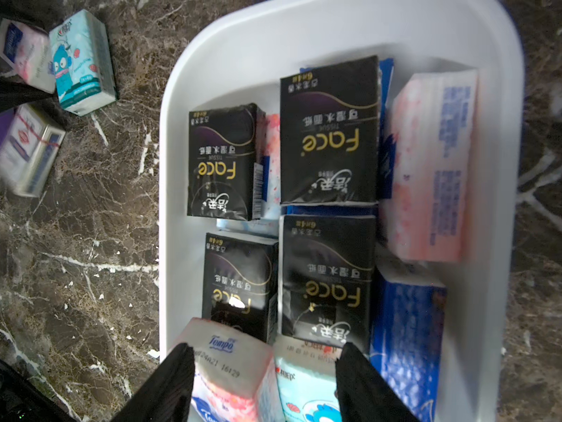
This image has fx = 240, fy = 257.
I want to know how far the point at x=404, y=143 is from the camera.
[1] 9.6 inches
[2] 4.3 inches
2
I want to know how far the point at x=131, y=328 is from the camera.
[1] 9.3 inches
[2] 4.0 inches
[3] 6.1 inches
1
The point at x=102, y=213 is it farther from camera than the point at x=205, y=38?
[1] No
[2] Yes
2
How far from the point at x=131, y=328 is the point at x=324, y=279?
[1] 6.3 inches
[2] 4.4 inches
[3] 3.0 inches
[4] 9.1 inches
4
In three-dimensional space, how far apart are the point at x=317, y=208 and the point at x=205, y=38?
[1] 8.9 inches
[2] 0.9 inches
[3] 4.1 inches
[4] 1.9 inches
3
